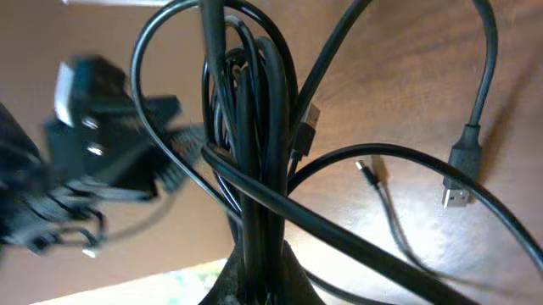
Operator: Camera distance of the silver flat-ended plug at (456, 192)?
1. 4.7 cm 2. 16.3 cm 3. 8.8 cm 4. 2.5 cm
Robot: 2
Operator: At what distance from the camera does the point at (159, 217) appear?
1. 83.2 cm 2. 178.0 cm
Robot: 1
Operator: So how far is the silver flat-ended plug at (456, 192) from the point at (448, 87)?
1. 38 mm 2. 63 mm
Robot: 2
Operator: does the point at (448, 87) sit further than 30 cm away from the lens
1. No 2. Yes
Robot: 1
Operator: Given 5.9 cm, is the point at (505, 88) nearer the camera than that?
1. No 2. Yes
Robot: 1
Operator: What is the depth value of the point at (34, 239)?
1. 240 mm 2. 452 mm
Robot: 1
